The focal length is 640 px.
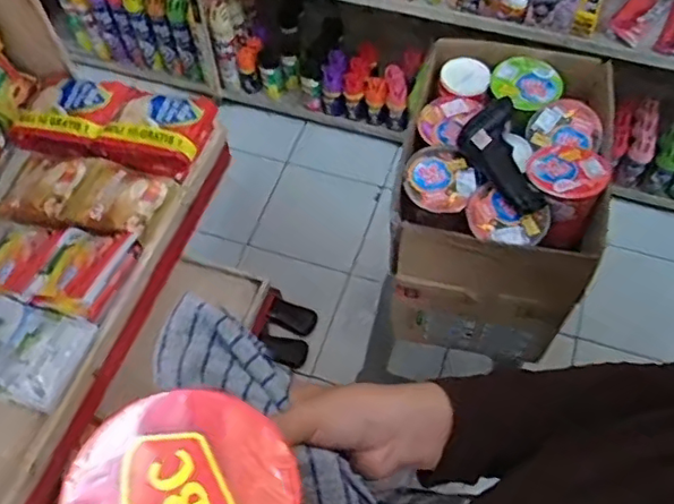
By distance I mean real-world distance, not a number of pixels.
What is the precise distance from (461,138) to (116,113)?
0.456 meters

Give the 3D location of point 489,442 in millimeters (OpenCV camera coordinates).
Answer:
(103, 128, 432)

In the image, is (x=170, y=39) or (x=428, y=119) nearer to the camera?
(x=428, y=119)

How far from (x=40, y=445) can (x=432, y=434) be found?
1.291ft

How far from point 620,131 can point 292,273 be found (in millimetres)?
963

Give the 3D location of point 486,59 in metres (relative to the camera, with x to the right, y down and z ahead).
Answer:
(0.232, -0.299, 0.992)

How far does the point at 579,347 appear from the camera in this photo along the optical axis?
1613mm

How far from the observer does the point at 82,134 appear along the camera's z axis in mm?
752

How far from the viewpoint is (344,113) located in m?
1.913

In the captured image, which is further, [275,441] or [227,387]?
[227,387]

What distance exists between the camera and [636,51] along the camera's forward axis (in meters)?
1.415

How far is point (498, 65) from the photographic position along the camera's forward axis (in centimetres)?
97.9

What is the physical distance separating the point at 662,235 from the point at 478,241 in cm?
116.5

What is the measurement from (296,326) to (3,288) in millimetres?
1042

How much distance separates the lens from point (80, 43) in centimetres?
210.6

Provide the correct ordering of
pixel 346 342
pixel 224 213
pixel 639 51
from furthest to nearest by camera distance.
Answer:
pixel 224 213
pixel 346 342
pixel 639 51

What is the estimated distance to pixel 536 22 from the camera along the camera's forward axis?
1443 mm

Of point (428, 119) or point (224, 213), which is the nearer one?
point (428, 119)

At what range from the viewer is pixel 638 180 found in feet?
5.720

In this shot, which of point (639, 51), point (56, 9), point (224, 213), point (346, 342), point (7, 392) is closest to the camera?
point (7, 392)

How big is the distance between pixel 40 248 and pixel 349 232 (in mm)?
1160

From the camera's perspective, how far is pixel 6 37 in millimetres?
781

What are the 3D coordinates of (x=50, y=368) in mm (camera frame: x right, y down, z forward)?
(-267, 109, 604)
